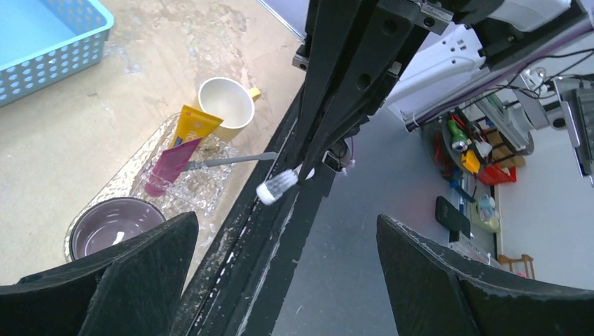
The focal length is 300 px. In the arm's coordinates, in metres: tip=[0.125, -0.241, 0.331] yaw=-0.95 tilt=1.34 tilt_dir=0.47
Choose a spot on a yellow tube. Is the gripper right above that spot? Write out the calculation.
Yellow tube: at (197, 124)
Going straight down, the gripper lands at: (162, 279)
Offset right in the image ≈ -0.016 m (measured parallel to the ground, though from here the point appears right of the landing spot)
Offset up in the image ≈ 0.158 m
Image right, in the arm's axes = (cos(yaw), sin(yaw)) = (cos(-0.95), sin(-0.95)) = (0.582, -0.813)
Image up, in the arm's axes = (-sin(yaw), cos(yaw)) = (0.813, 0.582)
Move = offset right × image right + offset up × image up = -0.016 × (0.582, -0.813) + 0.158 × (0.813, 0.582) = (0.119, 0.105) m
New position = tip + move = (0.125, -0.241) + (0.119, 0.105) = (0.244, -0.136) m
Distance to move = √(0.119² + 0.105²) = 0.159 m
Lined up (within 0.02 m)? 0.159 ≥ 0.02, so no
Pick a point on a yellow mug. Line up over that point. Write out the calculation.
Yellow mug: at (225, 99)
Going straight down, the gripper lands at: (162, 279)
Offset right in the image ≈ 0.030 m
Offset up in the image ≈ 0.257 m
Image right, in the arm's axes = (cos(yaw), sin(yaw)) = (cos(-0.95), sin(-0.95)) = (0.582, -0.813)
Image up, in the arm's axes = (-sin(yaw), cos(yaw)) = (0.813, 0.582)
Move = offset right × image right + offset up × image up = 0.030 × (0.582, -0.813) + 0.257 × (0.813, 0.582) = (0.226, 0.125) m
New position = tip + move = (0.125, -0.241) + (0.226, 0.125) = (0.351, -0.116) m
Distance to move = √(0.226² + 0.125²) = 0.258 m
Lined up to begin with (within 0.02 m)? 0.258 ≥ 0.02, so no
